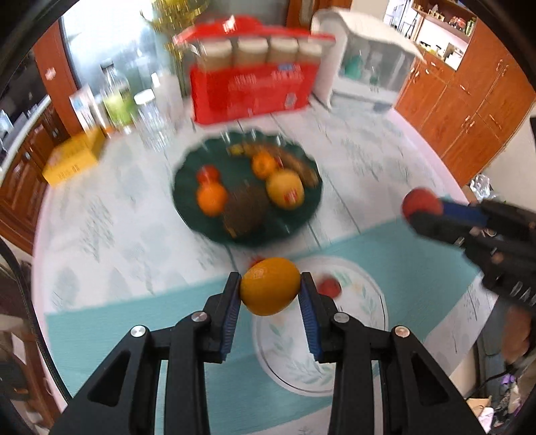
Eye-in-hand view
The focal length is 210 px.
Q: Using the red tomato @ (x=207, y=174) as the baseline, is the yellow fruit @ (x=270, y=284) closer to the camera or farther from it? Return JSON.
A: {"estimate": "closer"}
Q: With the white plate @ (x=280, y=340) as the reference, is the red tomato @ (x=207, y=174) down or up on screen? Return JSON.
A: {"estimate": "up"}
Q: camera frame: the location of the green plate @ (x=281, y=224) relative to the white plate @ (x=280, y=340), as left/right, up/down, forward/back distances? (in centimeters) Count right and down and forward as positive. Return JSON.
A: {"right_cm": 0.5, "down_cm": -15.1, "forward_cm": 6.5}
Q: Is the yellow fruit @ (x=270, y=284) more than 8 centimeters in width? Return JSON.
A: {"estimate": false}
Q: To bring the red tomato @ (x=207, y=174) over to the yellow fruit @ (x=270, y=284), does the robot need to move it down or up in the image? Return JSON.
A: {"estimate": "down"}
